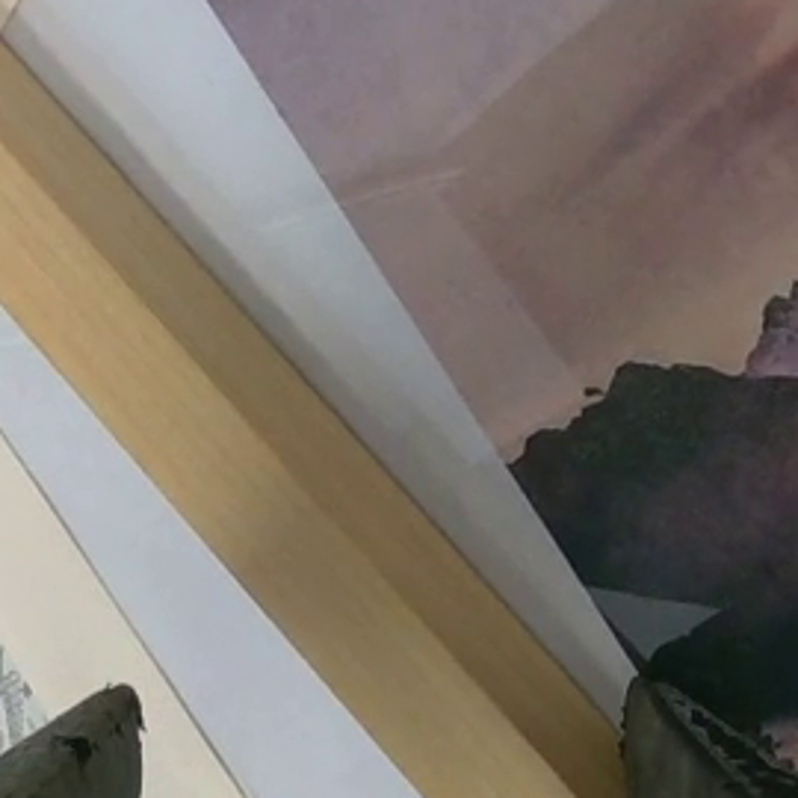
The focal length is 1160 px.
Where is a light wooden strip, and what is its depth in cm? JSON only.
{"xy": [409, 636], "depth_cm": 15.3}
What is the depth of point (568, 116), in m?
0.129
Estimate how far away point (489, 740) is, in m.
0.151
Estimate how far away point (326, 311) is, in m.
0.157
